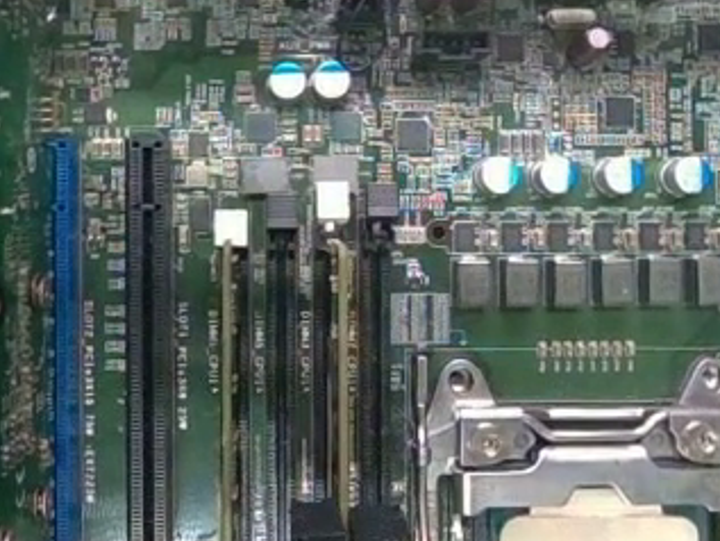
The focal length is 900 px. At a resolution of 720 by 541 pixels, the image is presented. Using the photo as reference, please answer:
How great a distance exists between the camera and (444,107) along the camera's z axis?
0.655 ft

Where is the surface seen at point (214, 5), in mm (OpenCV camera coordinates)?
(-32, -59, 194)

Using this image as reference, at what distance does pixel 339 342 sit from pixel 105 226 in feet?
0.188

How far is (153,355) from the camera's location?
7.68 inches

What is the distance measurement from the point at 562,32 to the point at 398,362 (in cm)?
8.1

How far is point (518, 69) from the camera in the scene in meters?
0.201

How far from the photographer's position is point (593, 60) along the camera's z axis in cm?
19.6

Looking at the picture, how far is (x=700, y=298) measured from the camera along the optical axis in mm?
200

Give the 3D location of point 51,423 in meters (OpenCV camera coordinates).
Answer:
(-0.063, 0.031, 0.183)

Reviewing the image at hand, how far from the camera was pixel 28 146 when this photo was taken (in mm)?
163

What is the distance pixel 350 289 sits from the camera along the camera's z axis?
7.81 inches

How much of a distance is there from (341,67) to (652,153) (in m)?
0.072

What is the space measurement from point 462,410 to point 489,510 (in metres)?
0.022

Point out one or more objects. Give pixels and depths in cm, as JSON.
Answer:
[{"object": "processor socket", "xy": [598, 537], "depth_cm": 20.1}]

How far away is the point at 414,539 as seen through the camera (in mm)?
203
